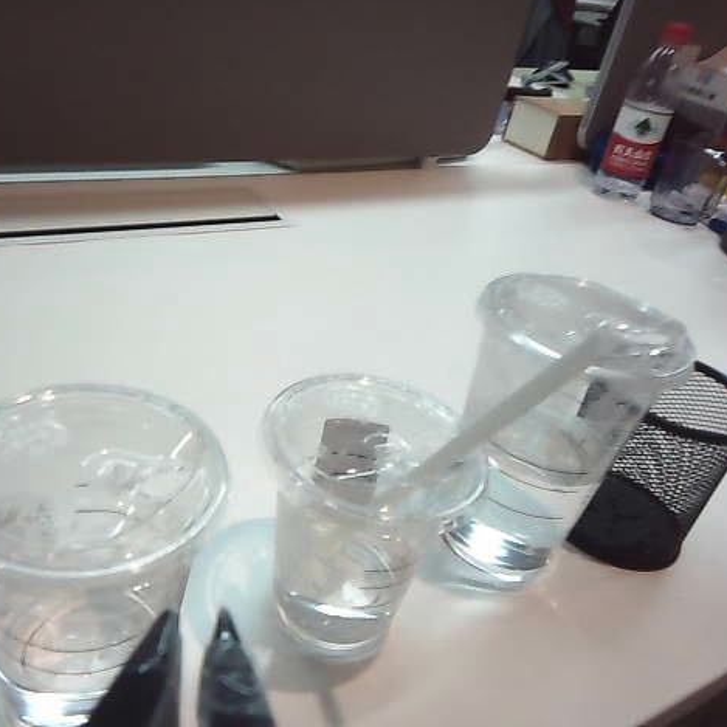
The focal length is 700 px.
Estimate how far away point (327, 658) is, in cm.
32.8
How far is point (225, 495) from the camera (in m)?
0.241
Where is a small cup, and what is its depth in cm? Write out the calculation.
Location: (347, 436)
Opposite edges: (369, 377), (385, 635)
Apparent size = √((385 - 369)² + (635 - 377)²) = 258 px
Physical size ≈ 12.1 cm
Distance = focal length · physical size / apparent size = 700 · 12.1 / 258 = 32.8 cm
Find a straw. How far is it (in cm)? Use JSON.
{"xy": [574, 361], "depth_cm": 30.6}
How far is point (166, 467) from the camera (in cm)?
24.4
